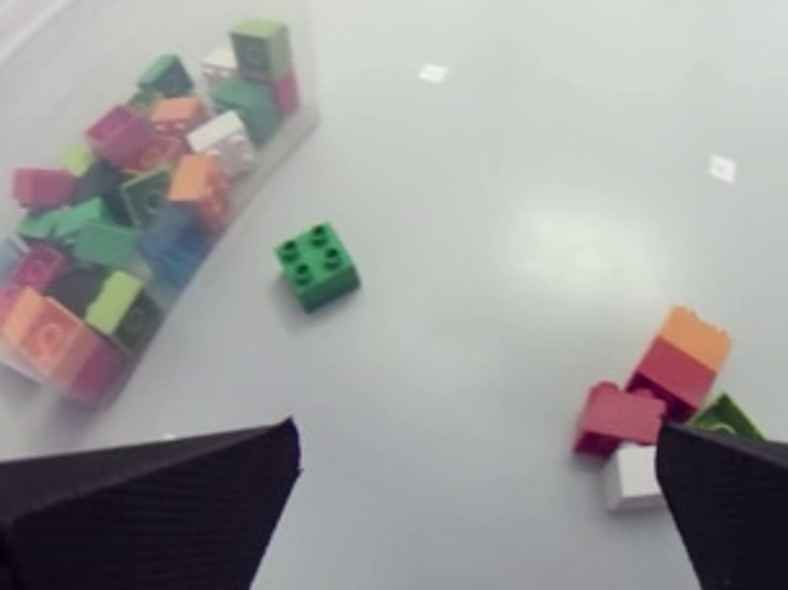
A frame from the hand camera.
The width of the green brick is thirty-two millimetres.
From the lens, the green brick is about two hundred seventy-one millimetres away.
